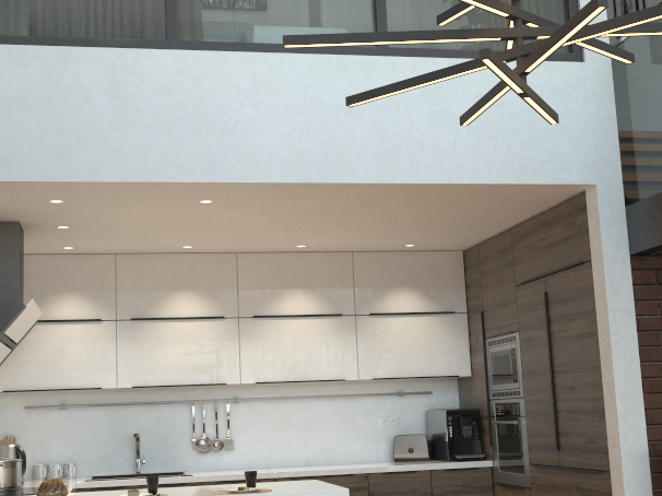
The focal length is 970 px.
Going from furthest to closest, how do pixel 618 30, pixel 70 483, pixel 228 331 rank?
pixel 228 331, pixel 70 483, pixel 618 30

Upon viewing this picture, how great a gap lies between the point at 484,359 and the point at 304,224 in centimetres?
179

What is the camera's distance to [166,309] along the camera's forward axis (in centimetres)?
680

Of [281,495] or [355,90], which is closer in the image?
[281,495]

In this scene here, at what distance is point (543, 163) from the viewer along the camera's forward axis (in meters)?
5.31

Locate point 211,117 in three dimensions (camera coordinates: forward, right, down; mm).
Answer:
(4957, -614, -669)

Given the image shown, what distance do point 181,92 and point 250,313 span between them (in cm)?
235

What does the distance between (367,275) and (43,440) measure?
2.61 m

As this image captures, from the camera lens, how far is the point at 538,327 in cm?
609

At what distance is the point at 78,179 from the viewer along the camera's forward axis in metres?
4.75

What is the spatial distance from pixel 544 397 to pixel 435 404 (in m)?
1.54

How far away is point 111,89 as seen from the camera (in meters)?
4.87

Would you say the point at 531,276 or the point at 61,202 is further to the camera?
the point at 531,276

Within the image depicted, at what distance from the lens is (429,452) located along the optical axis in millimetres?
7286

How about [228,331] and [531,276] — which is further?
[228,331]

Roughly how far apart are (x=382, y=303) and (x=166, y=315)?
5.20ft

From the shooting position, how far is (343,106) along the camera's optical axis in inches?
202

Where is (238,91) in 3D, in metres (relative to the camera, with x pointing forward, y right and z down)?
(5.01, -0.48, -0.81)

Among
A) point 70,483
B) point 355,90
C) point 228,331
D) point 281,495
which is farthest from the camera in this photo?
point 228,331

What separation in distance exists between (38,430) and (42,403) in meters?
0.19

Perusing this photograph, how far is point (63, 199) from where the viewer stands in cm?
511

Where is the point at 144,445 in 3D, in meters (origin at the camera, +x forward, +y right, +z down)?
(6.91, -1.34, 1.42)

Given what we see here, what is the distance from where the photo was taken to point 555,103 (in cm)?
540
